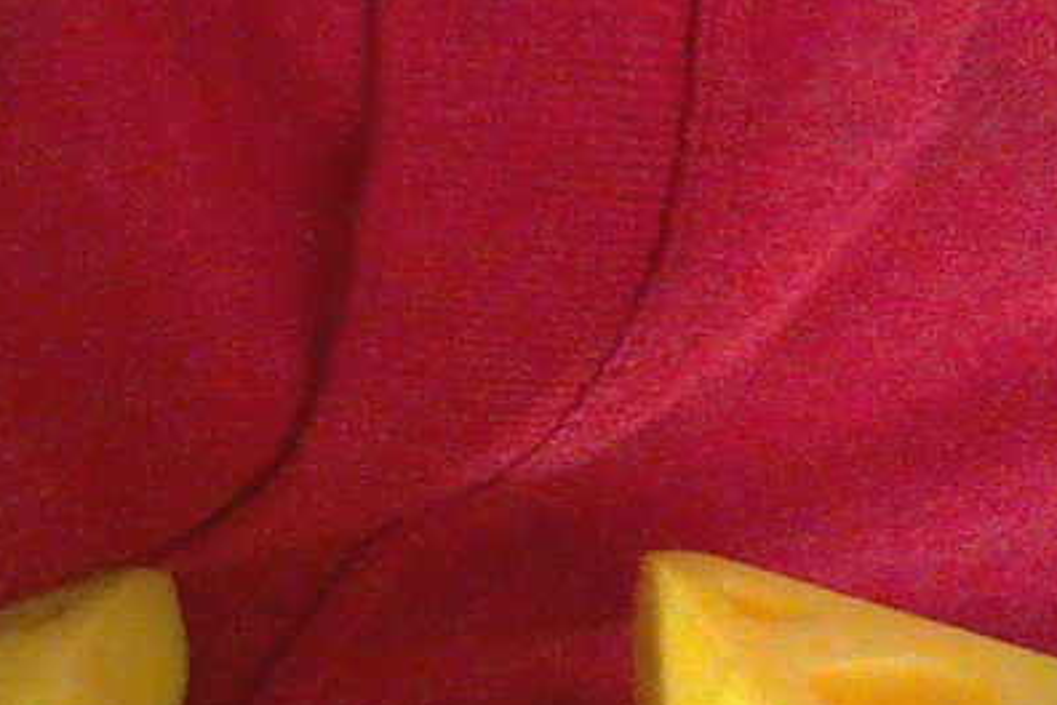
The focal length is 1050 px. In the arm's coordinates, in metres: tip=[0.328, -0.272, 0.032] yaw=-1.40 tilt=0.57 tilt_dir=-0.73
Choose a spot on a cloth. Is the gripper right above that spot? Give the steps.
Cloth: at (484, 49)
Going straight down, the gripper lands at: (336, 552)
Offset right in the picture ≈ 0.007 m
Offset up in the picture ≈ 0.048 m
Picture right, in the arm's axes = (cos(yaw), sin(yaw)) = (cos(-1.40), sin(-1.40)) = (0.170, -0.985)
Picture up, in the arm's axes = (-sin(yaw), cos(yaw)) = (0.985, 0.170)
Move = offset right × picture right + offset up × picture up = 0.007 × (0.170, -0.985) + 0.048 × (0.985, 0.170) = (0.048, 0.001) m
New position = tip + move = (0.328, -0.272) + (0.048, 0.001) = (0.376, -0.271) m
Distance to move = √(0.048² + 0.001²) = 0.048 m
Lined up (within 0.02 m)? 0.048 ≥ 0.02, so no
